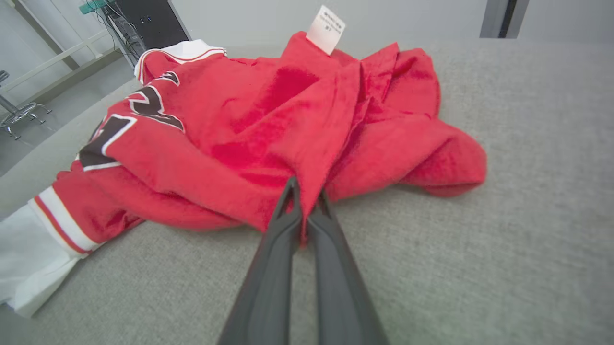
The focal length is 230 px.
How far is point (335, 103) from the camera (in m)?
0.128
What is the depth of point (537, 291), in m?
0.082
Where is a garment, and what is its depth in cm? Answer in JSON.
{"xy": [231, 125], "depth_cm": 17.7}
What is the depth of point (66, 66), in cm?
218.0
